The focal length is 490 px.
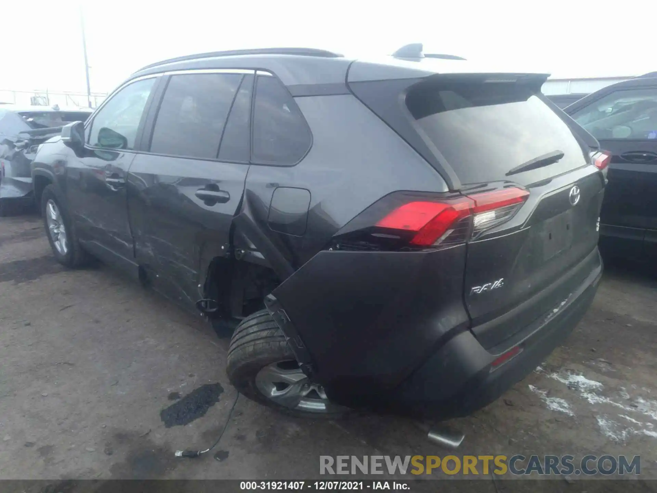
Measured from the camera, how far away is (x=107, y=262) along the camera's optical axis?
4.00m

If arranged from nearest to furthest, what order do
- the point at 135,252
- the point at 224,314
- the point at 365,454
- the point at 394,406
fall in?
the point at 394,406 → the point at 365,454 → the point at 224,314 → the point at 135,252

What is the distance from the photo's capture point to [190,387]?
3.02 meters

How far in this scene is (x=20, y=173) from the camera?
651 centimetres

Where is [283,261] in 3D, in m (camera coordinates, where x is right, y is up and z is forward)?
(-0.20, -0.07, 2.23)

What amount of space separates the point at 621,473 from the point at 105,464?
248cm

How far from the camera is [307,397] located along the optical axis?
2.58 metres

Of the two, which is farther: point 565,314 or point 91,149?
point 91,149

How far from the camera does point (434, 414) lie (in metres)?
2.05

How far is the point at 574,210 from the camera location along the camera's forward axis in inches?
92.8

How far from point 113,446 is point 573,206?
8.48ft

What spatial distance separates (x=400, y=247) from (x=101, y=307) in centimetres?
316

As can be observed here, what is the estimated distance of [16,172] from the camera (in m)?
6.51

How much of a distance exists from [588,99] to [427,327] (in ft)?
11.9

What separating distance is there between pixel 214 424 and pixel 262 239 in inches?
44.2

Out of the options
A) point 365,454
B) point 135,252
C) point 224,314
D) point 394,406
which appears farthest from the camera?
point 135,252

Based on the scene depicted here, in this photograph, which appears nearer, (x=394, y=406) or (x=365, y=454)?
(x=394, y=406)

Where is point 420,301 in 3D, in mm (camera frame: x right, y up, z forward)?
(344, -206, 1831)

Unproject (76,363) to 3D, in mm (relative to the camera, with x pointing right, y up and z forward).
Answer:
(-1684, -777, 3275)

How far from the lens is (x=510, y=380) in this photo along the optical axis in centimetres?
206

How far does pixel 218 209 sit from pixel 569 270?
1.81 m

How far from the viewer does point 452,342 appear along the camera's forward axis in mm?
1869
